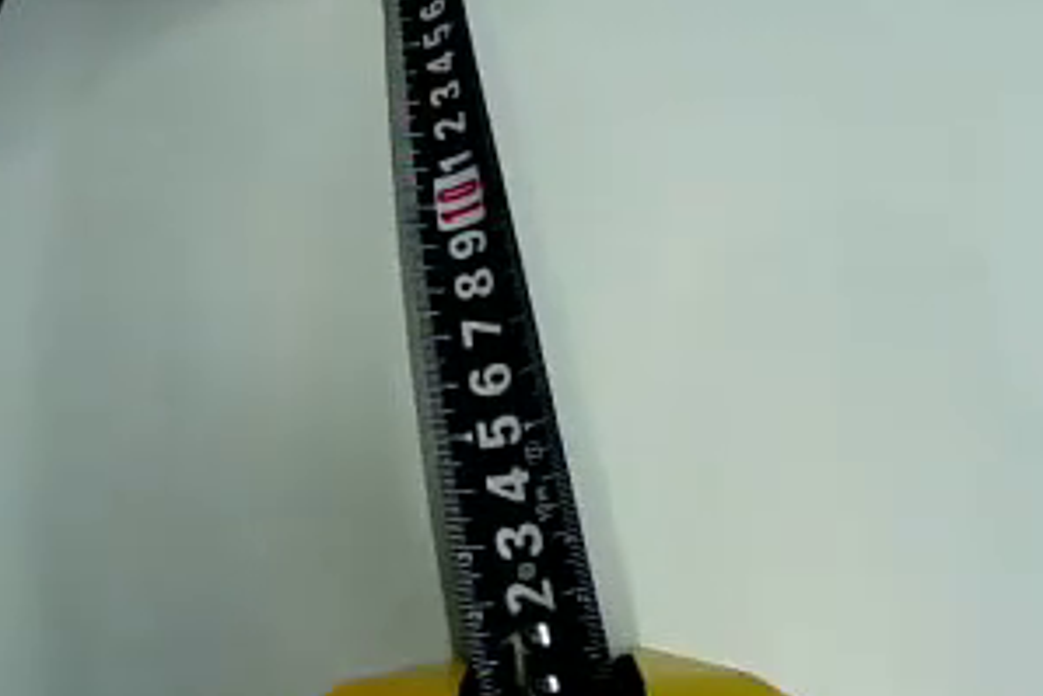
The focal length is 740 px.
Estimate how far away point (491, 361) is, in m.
0.139
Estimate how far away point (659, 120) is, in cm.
17.0
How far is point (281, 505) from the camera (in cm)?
14.0
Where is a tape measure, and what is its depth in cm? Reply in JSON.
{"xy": [505, 512], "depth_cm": 12.5}
